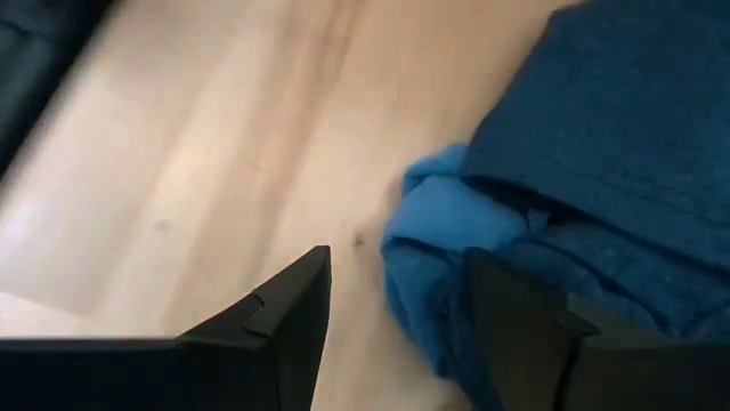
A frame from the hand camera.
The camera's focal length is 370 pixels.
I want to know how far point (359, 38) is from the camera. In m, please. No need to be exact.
0.17

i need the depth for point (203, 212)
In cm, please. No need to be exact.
14

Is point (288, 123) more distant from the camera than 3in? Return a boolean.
true

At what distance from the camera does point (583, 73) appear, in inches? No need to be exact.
5

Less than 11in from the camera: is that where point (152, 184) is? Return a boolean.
true

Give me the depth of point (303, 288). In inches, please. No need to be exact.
3

